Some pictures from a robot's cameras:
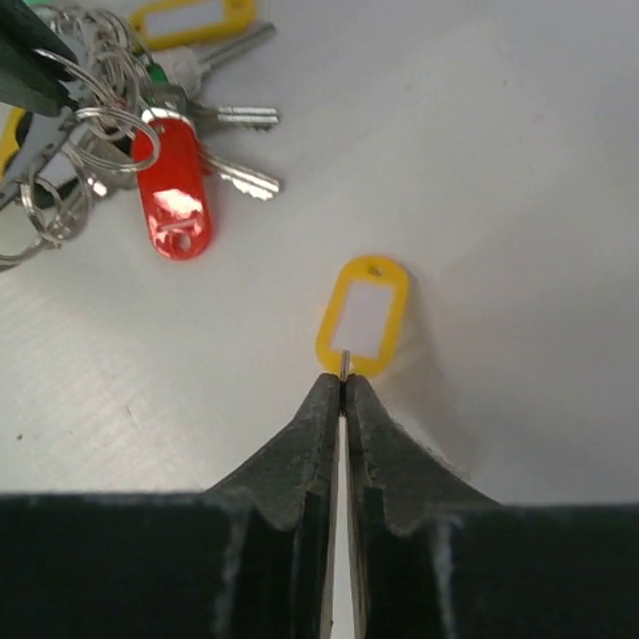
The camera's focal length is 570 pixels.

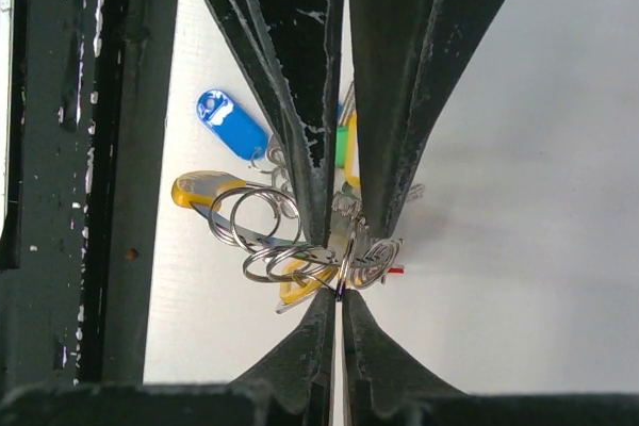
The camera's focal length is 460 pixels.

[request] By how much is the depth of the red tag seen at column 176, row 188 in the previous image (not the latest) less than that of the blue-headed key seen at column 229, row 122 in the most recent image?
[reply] 8.8 centimetres
